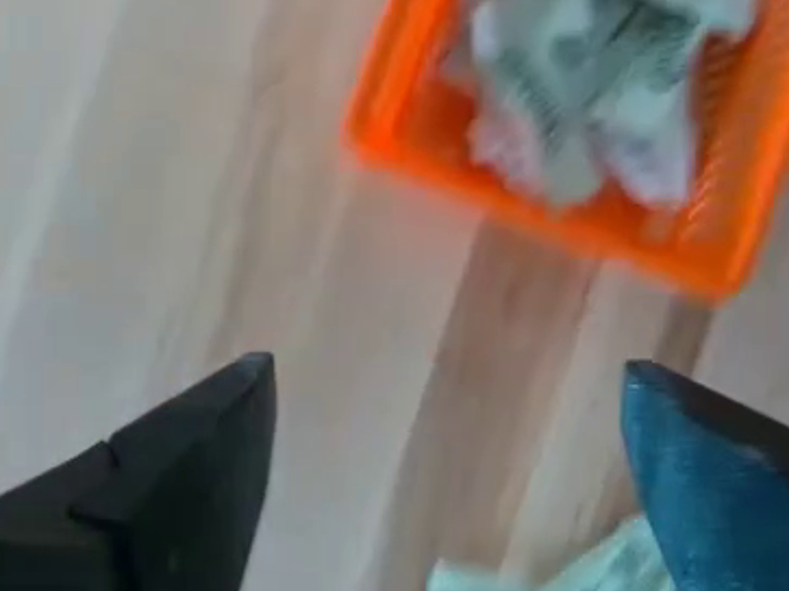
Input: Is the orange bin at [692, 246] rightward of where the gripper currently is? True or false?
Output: true
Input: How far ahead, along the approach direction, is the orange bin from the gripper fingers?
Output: ~9.9 cm
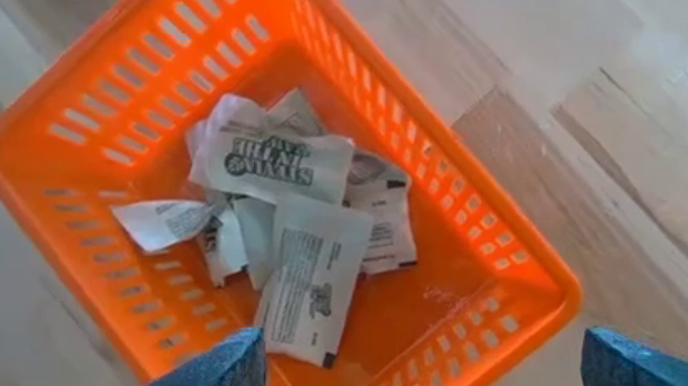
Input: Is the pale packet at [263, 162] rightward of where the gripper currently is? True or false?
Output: false
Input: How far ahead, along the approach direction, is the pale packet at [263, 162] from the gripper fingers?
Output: ~9.7 cm
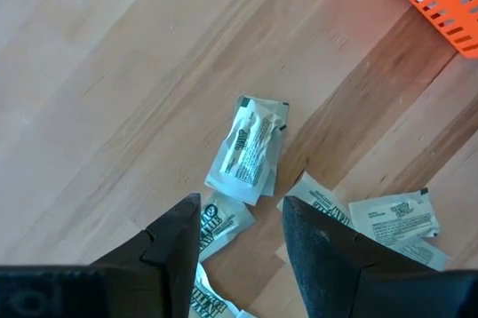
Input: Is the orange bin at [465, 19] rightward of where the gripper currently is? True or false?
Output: true
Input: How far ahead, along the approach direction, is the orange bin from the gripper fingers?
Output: ~8.1 cm
